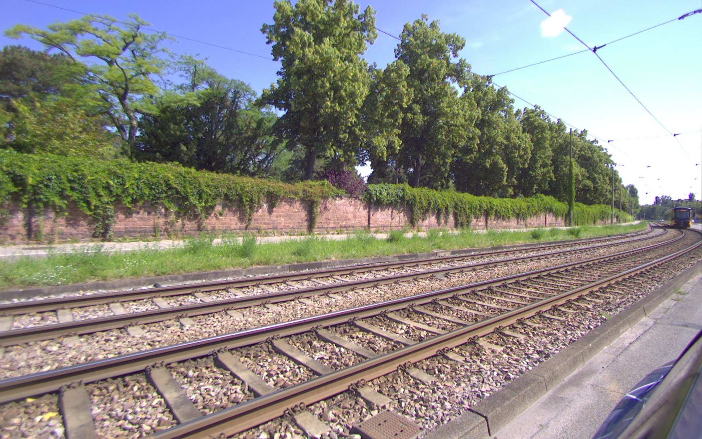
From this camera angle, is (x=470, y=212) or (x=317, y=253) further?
(x=470, y=212)

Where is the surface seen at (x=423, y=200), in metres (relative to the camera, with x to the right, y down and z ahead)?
(5.15, -0.96, 24.32)

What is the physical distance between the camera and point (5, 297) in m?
5.64

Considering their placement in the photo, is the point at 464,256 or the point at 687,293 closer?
the point at 687,293

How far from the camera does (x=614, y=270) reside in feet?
34.0

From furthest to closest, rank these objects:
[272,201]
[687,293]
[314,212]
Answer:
[314,212]
[272,201]
[687,293]

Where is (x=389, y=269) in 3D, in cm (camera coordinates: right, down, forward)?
(116, 142, 981)

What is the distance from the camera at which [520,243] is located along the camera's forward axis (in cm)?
1704

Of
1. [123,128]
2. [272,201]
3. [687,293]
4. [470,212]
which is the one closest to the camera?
[687,293]

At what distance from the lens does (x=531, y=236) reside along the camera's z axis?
19896 millimetres

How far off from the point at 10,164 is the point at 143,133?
1585 centimetres

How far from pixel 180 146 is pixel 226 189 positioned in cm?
961

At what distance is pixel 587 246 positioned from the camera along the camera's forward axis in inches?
734

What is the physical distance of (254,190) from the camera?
631 inches

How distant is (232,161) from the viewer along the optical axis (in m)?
25.2

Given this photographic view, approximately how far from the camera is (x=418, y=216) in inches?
967

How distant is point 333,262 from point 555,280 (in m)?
5.50

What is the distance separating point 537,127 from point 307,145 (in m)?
37.7

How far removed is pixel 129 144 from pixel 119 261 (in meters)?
20.1

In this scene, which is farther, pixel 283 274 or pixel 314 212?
pixel 314 212

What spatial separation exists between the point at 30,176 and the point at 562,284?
14.7 meters

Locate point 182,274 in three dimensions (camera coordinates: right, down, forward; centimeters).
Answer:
(-331, 115, 734)

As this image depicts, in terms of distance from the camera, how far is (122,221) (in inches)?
499
